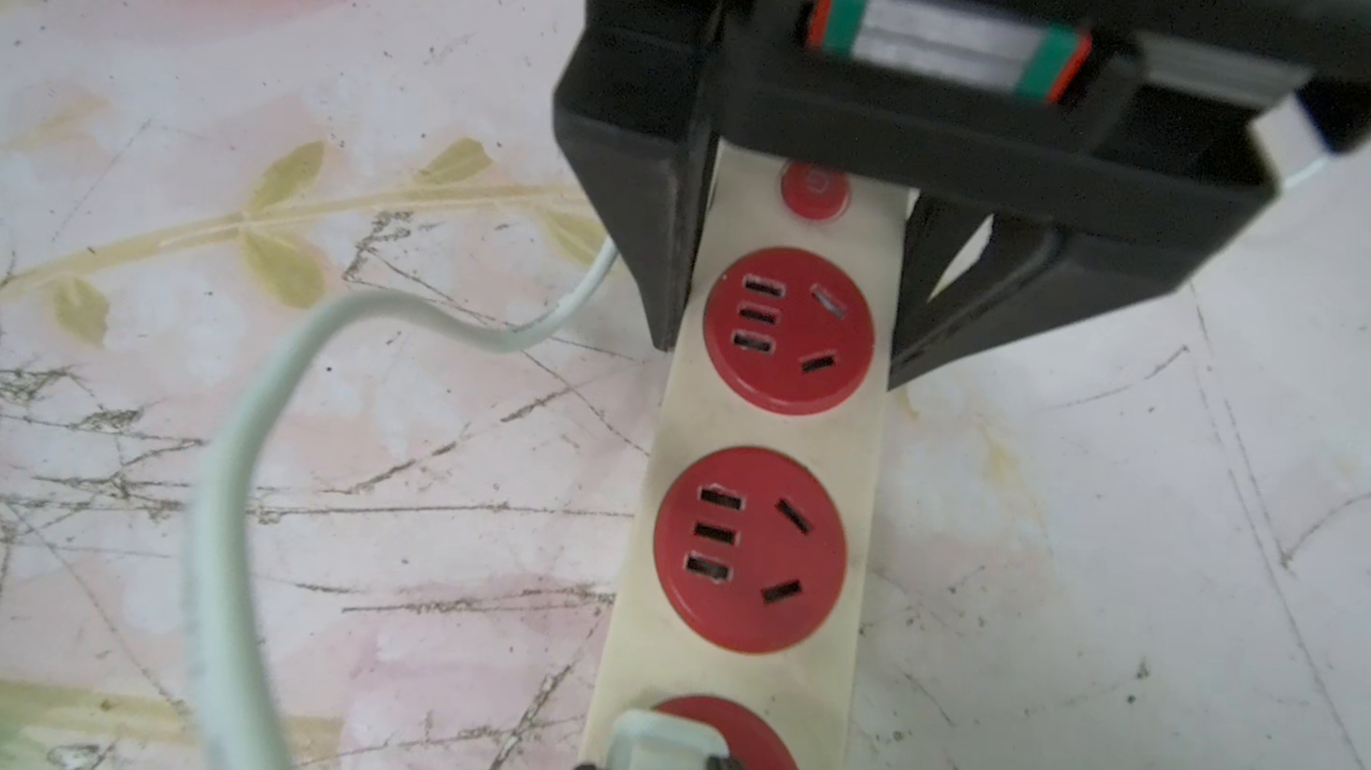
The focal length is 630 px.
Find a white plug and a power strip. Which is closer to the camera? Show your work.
White plug: pixel (661, 749), depth ≈ 9.5 cm
Power strip: pixel (841, 220), depth ≈ 14.7 cm
Depths: 9.5 < 14.7
Closer to the camera: white plug
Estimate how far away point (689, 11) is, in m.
0.087
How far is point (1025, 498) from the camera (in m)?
0.163
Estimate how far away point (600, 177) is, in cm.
9.9
